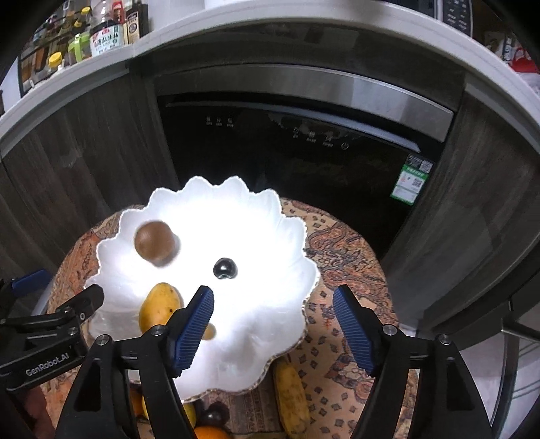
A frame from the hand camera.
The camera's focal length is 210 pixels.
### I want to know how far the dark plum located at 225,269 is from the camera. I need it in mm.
approx. 248 millimeters

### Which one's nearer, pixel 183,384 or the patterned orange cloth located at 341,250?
pixel 183,384

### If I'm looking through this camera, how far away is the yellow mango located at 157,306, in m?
approx. 0.198 meters

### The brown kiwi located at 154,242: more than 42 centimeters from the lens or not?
no

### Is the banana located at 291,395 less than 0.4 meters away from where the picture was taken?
yes

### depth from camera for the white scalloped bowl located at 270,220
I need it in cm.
approx. 27.0 centimeters

